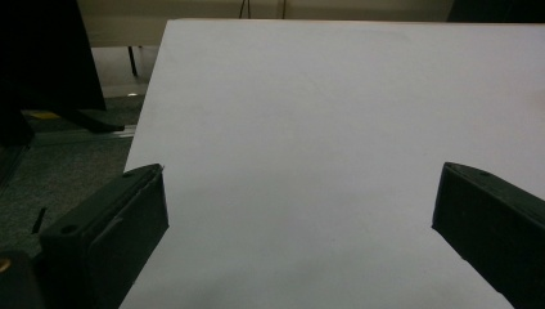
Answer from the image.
Prompt: Guess how far the point at <491, 151> is from the lens. In cm, please. No need to be exact.
Response: 21

Prompt: how far apart the point at <63, 129> and the point at <111, 34>
In cm, please. No need to be exact.
Response: 55

Prompt: Do you think the point at <365, 277> or the point at <111, 34> is closer to the camera?
Response: point at <365, 277>

Prompt: What's nearer the camera in this picture, the point at <337, 32> or the point at <63, 129>?
Response: point at <337, 32>

Prompt: depth from camera for the point at <85, 186>
In cm, please. No need to be exact.
Response: 101

Prompt: What's the depth of the point at <360, 220> in this frame in cm? No need to be exact.
Response: 16

